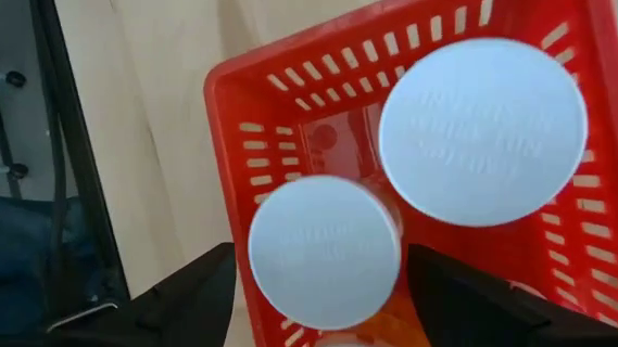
Distance and direction, both horizontal and vertical, from the gripper's aim to the standing bottle at pixel column 325, row 252?
left by 0.2cm, then up by 1.2cm
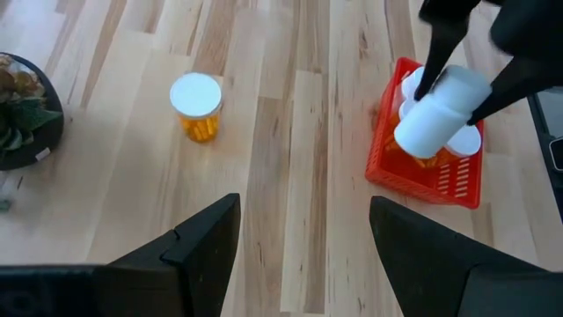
Distance and direction, both horizontal and vertical, from the gripper's aim to the white pill bottle at pixel column 437, row 109?
right by 10.6cm, then up by 1.9cm
